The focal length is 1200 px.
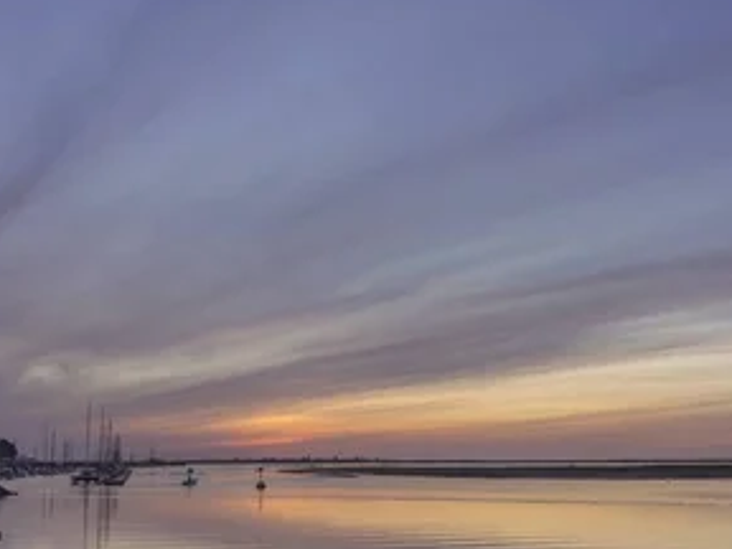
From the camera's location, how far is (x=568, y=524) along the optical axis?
63.4m

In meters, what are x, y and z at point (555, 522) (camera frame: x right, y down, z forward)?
(10.54, 13.82, 65.70)

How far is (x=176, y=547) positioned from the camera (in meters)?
51.7

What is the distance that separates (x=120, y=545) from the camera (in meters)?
53.6

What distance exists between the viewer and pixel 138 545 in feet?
174

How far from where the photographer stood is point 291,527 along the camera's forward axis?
2560 inches

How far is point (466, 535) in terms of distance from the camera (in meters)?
56.1

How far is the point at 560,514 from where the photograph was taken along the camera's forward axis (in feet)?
242

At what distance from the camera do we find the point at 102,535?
6032cm

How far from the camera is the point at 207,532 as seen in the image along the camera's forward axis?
62.0 meters
